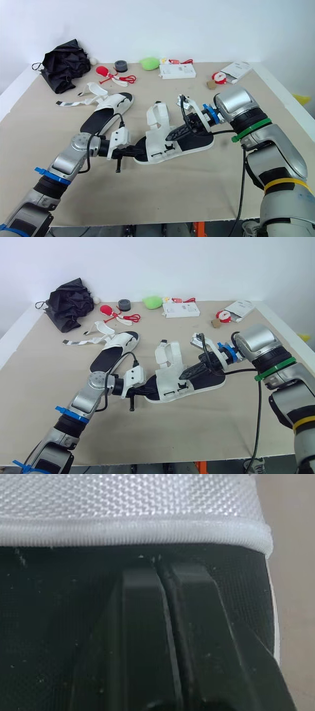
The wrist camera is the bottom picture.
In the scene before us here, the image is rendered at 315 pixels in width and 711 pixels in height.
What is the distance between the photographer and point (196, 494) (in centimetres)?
9.7

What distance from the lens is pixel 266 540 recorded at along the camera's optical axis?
10.5 cm

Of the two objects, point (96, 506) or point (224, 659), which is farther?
point (96, 506)

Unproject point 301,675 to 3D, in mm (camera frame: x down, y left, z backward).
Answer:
(24, -41, -126)

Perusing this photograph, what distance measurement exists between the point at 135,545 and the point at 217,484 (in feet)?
0.082

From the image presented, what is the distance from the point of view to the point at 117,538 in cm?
9.2

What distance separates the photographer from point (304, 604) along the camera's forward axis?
5.41 inches

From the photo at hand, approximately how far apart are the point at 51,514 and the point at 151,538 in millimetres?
23

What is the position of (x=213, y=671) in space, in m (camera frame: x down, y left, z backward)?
(0.011, -0.008, -0.060)

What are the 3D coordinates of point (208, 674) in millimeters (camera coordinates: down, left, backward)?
(11, -7, -59)

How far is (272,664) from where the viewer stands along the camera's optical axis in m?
0.065

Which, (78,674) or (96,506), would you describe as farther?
(96,506)

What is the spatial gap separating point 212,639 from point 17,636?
0.048 meters

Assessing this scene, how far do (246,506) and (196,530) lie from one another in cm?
1.6

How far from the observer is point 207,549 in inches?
3.96

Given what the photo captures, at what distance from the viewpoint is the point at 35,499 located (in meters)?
0.091

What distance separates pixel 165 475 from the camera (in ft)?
0.316

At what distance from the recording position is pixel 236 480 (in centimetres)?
10.2

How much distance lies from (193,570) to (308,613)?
66mm

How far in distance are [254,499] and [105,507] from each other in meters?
0.039
